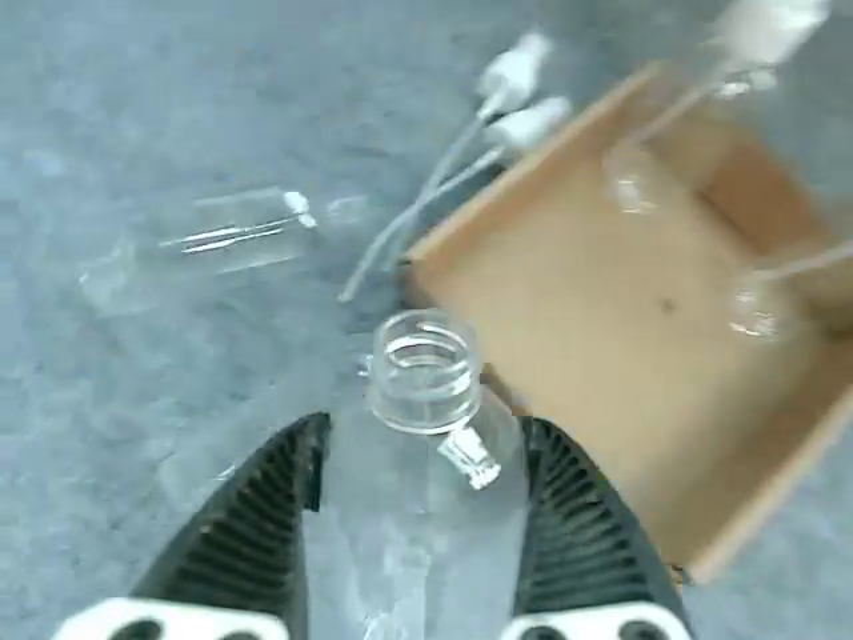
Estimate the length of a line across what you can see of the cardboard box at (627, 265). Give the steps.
Physical span ≈ 15.5 cm
Edges: (525, 160), (816, 459)
Span in pixels = sqrt((816 - 525)^2 + (459 - 160)^2) = 417 px
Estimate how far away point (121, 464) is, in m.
0.23
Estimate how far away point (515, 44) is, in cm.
30.4
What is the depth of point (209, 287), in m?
0.25
